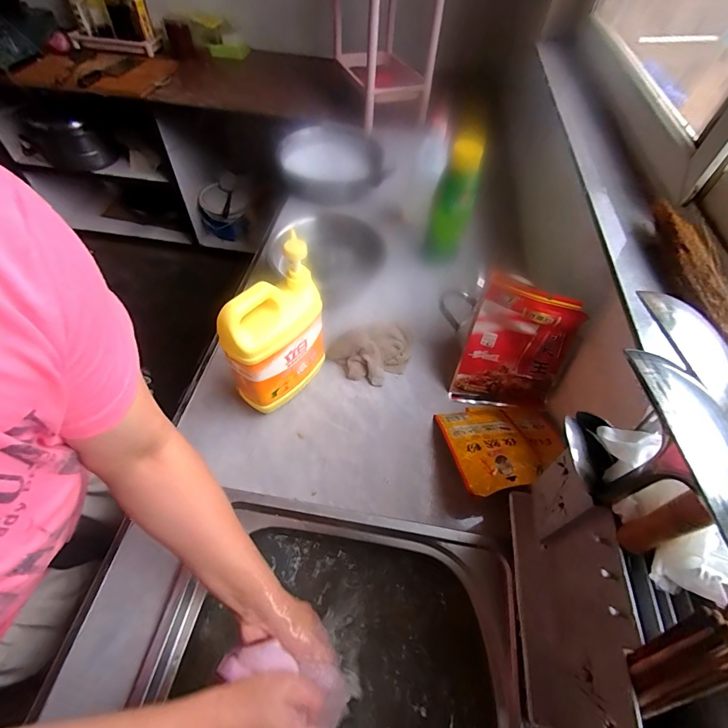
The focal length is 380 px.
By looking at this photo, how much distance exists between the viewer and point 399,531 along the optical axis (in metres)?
0.521

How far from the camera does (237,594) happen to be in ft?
1.254

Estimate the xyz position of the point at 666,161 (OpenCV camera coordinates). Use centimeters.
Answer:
(48.5, -32.3, 60.5)

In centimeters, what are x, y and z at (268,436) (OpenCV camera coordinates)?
(-14.8, 11.3, 58.8)

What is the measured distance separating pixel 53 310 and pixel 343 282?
61.6 cm

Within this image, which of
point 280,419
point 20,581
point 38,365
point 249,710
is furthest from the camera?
point 280,419

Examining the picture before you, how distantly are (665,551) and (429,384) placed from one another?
41.2 centimetres

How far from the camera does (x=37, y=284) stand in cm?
19.5

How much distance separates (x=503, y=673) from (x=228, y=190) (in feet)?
6.615

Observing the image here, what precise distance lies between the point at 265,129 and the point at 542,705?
209.0 cm

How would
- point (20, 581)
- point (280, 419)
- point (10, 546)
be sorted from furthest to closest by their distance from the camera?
1. point (280, 419)
2. point (20, 581)
3. point (10, 546)

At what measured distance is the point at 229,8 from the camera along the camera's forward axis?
1.552 m

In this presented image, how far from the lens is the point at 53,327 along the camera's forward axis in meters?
0.206

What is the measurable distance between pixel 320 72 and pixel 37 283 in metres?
1.858

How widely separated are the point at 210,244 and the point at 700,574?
83.86 inches

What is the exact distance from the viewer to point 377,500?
0.542m

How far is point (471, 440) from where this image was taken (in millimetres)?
560

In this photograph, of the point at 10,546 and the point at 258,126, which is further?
the point at 258,126

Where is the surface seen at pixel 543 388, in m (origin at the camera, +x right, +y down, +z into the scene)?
(0.294, 0.040, 0.619)

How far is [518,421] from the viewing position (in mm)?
604

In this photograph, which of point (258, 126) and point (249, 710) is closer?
point (249, 710)

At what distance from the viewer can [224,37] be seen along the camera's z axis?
161.8 cm

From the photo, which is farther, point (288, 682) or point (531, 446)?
point (531, 446)
